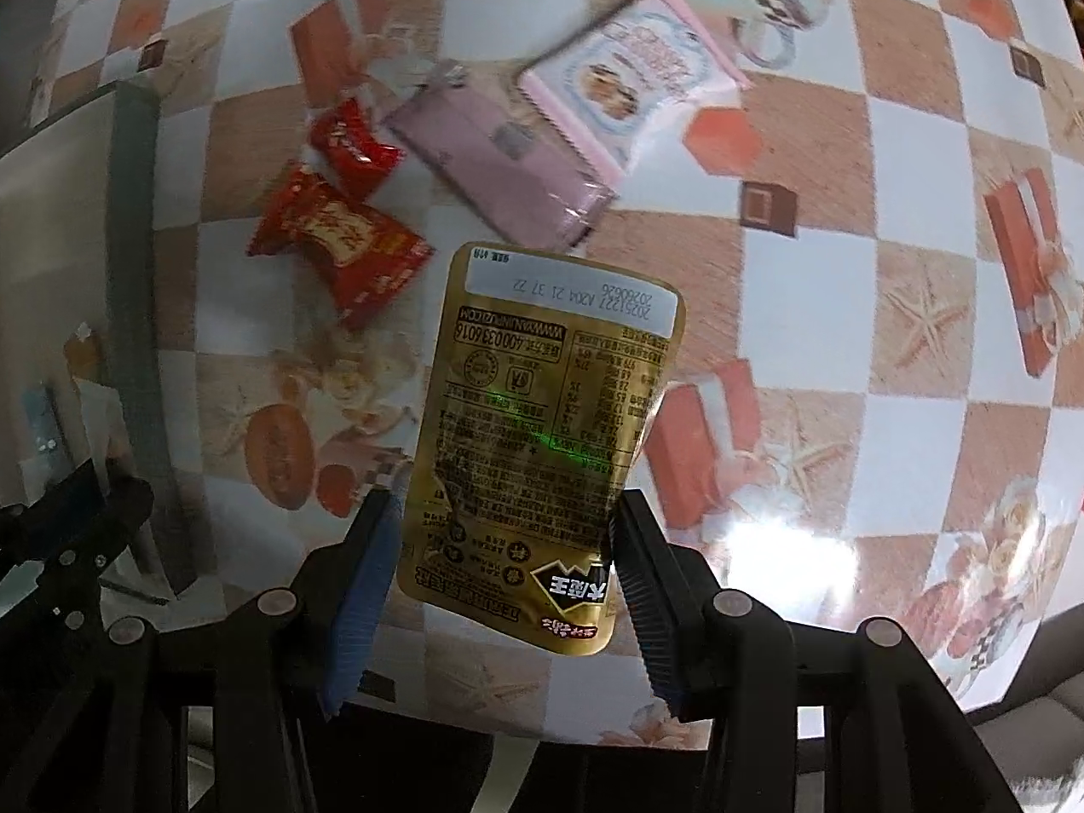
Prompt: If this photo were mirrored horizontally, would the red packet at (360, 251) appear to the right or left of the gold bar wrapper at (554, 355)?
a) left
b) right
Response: b) right

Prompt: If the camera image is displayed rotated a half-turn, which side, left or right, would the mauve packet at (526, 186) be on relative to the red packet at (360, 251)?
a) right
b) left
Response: b) left

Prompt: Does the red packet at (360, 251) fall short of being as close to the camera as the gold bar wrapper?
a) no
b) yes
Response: b) yes

